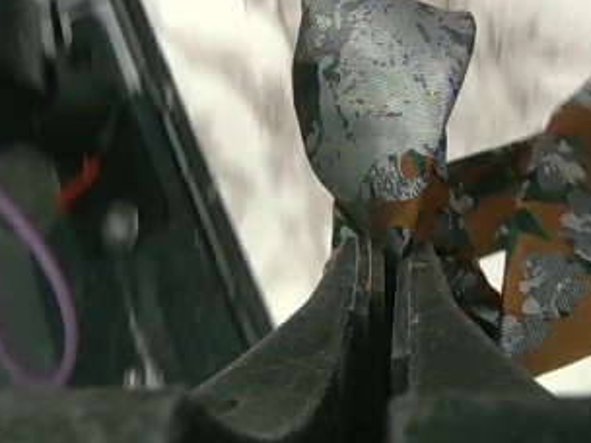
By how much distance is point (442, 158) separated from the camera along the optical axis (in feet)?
0.442

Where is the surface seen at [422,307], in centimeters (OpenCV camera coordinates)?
(1.7, 1.2, 10.3)

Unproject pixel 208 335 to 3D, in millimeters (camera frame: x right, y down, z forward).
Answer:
(-51, 68, 488)

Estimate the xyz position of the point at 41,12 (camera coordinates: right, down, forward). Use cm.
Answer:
(-15.6, -13.1, 49.6)

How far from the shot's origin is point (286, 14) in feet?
1.697

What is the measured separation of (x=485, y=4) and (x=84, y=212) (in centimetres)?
30.6

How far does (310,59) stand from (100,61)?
47.8cm

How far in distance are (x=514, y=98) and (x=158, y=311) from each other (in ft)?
0.854

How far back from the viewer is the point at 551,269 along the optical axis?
0.478 feet

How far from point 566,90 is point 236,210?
220 millimetres

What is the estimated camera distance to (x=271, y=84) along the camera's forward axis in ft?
1.673

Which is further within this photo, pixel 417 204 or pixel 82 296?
pixel 82 296

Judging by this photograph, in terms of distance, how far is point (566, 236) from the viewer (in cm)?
14.9

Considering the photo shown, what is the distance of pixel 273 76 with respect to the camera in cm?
51.1

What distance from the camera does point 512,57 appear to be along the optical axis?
1.396 ft

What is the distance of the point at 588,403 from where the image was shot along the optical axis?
0.106 feet

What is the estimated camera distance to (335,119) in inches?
5.44

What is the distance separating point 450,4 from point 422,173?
35.6 cm

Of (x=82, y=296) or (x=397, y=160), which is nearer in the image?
(x=397, y=160)

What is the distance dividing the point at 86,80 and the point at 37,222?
0.111m
